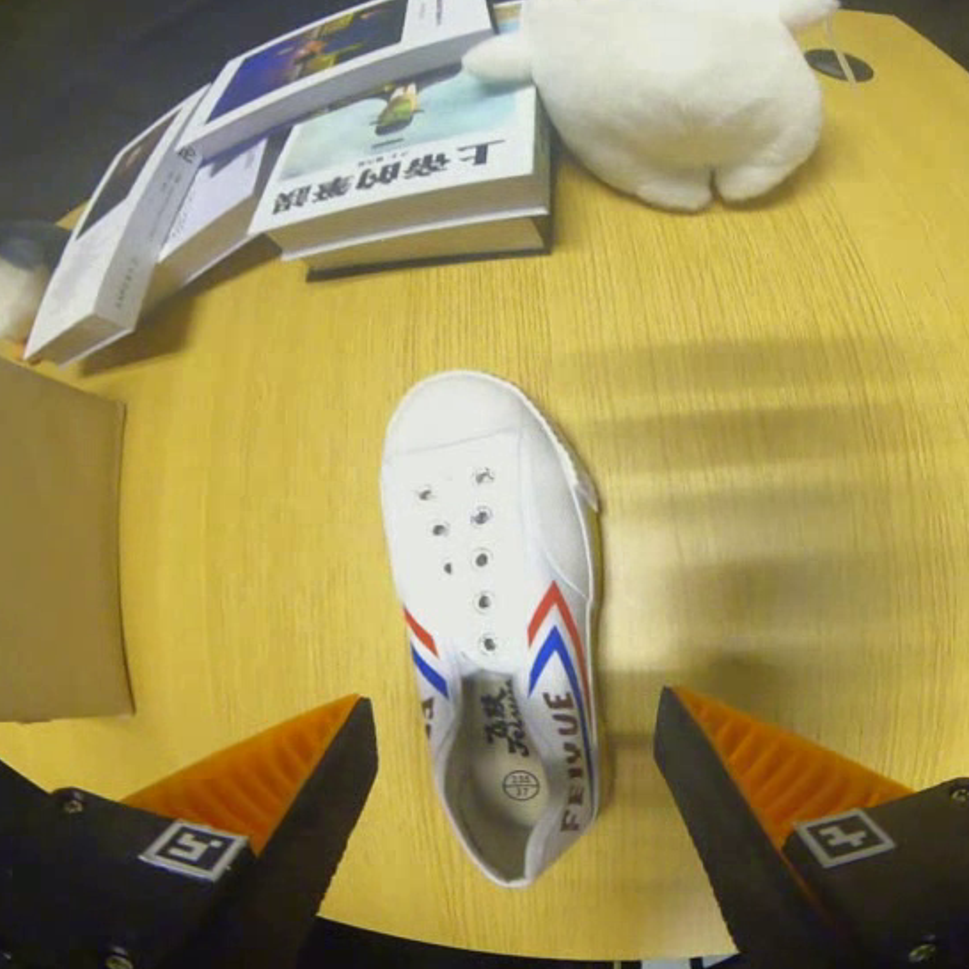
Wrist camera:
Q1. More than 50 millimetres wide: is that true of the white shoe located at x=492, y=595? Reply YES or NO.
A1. YES

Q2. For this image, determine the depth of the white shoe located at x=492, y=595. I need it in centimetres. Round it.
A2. 22 centimetres

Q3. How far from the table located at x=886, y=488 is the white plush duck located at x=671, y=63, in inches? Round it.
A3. 10 inches

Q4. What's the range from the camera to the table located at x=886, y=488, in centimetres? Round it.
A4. 23 centimetres

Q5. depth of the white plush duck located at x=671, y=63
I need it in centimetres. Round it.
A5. 19 centimetres

